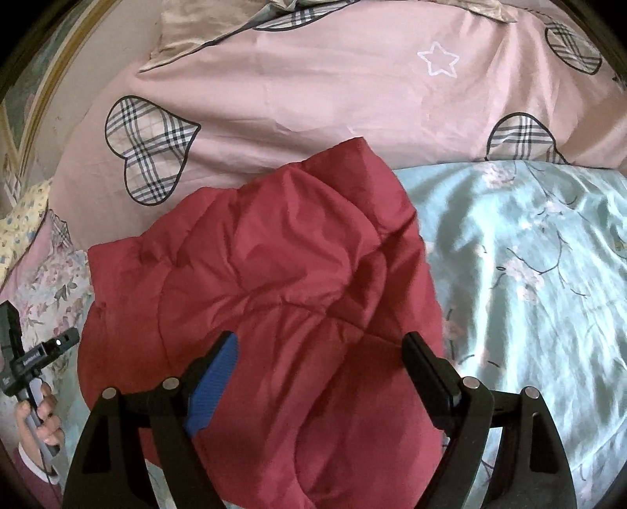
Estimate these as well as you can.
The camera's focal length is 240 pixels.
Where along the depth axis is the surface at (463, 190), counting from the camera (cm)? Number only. 23.8
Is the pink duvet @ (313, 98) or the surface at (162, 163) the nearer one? pink duvet @ (313, 98)
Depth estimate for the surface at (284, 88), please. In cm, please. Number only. 23.2
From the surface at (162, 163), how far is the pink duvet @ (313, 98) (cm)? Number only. 24.5
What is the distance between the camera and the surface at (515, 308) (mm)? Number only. 164
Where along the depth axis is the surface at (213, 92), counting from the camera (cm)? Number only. 22.9
